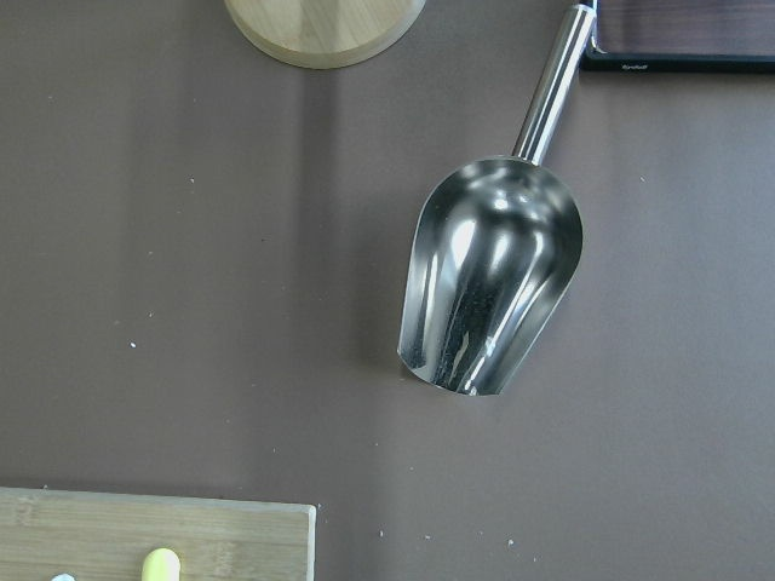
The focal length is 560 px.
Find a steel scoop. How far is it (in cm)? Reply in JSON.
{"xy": [489, 280], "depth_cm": 34.3}
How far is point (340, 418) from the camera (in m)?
0.366
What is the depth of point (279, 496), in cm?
36.4
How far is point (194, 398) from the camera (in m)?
0.374
